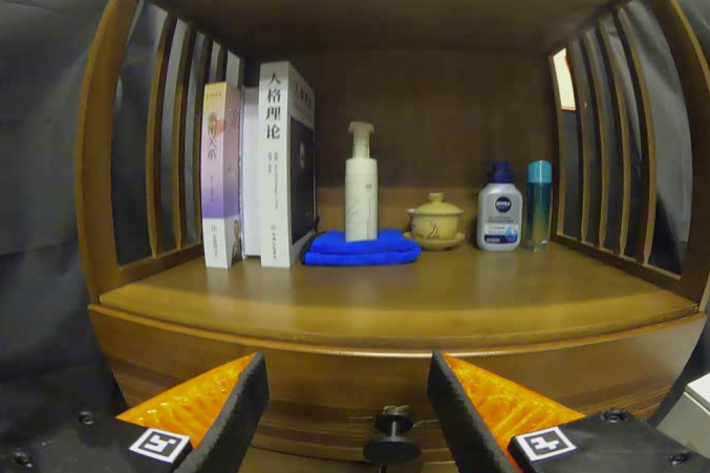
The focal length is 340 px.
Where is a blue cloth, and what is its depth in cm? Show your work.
Position in the image: (390, 250)
Opposite edges: (308, 250), (418, 245)
Span in the image = sqrt((418 - 308)^2 + (250 - 245)^2) = 110 px
True span ≈ 12.7 cm
Distance from the camera = focal length * true span / span in the image = 340 * 12.7 / 110 = 39.3 cm
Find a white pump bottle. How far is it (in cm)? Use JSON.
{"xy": [362, 166], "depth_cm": 44.0}
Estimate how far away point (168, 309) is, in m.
0.237
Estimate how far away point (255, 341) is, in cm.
21.2
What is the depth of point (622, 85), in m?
0.279
